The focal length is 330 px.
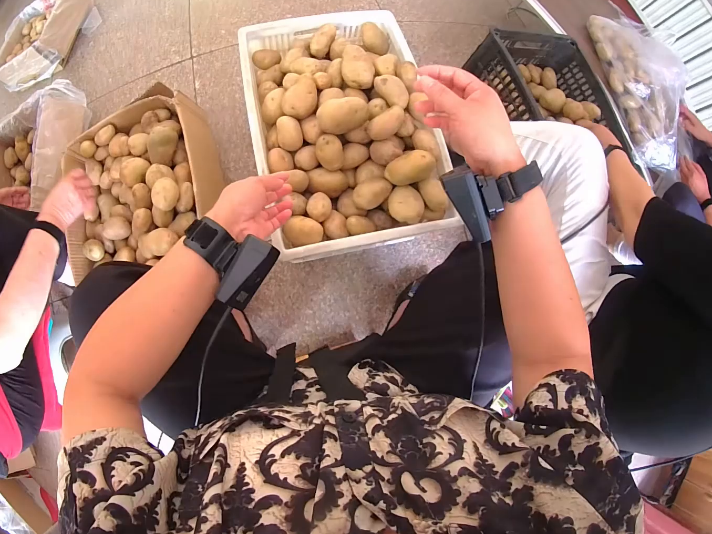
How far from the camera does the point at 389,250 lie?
0.786m

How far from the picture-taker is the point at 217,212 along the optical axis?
11.74 inches

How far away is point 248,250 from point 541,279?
275 mm

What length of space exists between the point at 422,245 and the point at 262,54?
22.87 inches

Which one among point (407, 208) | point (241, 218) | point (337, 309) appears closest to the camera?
point (241, 218)

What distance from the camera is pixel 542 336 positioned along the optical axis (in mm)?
273

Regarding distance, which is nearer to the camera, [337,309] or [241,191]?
[241,191]

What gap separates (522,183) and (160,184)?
21.58 inches

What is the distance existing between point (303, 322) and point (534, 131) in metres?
0.631

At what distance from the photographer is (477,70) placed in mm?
664

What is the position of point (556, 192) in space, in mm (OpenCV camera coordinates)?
(314, -115, 424)

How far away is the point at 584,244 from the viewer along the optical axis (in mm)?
408

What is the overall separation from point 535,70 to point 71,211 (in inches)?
46.84

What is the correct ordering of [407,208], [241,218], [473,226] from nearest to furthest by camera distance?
[473,226] < [241,218] < [407,208]

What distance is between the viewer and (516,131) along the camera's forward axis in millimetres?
478

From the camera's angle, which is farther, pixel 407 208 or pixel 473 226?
pixel 407 208

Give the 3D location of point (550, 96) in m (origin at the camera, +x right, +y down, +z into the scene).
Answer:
(0.510, -0.430, 0.634)

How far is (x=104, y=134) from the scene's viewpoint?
20.05 inches

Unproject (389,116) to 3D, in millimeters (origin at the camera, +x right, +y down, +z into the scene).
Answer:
(57, -236, 469)

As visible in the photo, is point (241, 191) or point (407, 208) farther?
point (407, 208)

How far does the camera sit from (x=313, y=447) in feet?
0.692

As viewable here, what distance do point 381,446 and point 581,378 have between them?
19.3 centimetres

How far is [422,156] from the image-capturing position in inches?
18.35
